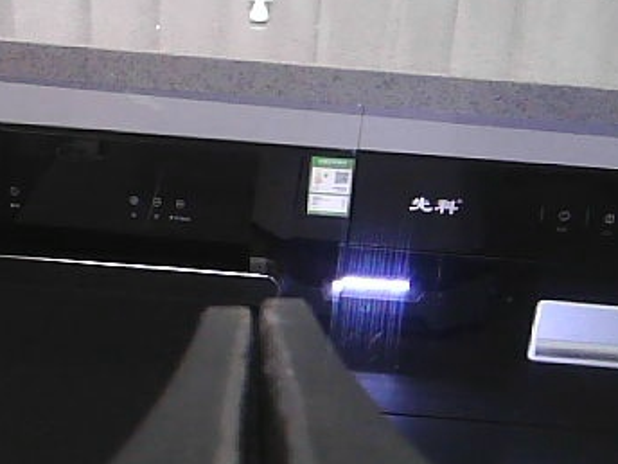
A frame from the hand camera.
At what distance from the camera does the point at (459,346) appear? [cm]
102.3 centimetres.
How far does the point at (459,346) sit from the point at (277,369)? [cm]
94.4 centimetres.
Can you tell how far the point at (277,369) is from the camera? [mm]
101 millimetres.
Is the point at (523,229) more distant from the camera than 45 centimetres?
Yep.
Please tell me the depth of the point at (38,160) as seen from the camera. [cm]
91.4 centimetres.
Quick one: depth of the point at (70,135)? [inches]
35.6 inches.
